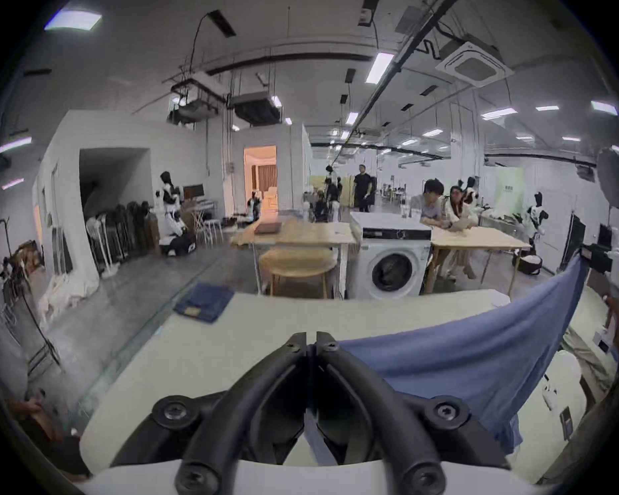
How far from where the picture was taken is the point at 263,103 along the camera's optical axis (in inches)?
151.46

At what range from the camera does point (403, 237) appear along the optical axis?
1.28 meters

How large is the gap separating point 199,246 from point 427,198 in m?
4.03

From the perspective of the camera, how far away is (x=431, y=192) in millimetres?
1841

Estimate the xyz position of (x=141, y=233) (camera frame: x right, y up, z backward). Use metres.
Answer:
(-3.719, 0.321, -3.113)

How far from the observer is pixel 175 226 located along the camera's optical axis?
288.4 cm

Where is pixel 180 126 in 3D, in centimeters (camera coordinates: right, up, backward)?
(-360.4, 342.4, -381.2)

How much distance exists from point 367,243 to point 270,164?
575.8cm

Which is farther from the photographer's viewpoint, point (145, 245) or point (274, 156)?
point (274, 156)

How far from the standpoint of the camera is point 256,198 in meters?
3.37

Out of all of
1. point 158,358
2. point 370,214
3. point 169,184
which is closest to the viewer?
point 158,358

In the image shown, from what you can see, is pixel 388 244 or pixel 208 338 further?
pixel 388 244

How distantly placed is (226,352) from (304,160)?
6.31 m

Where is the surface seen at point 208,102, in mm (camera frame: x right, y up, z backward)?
(-2803, 4080, -3772)

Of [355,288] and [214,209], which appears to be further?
[214,209]

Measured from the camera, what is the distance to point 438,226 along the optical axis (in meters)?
1.78

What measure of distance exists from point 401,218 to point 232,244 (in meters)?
1.42

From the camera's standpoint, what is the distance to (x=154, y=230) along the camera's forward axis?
135.04 inches

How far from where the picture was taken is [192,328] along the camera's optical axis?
26.75 inches

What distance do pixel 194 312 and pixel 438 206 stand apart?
254.3 centimetres

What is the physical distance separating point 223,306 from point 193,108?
531.3 cm

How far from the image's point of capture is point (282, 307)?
2.925ft

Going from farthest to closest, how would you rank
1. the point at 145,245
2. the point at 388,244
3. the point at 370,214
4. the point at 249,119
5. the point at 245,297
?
1. the point at 249,119
2. the point at 145,245
3. the point at 370,214
4. the point at 388,244
5. the point at 245,297
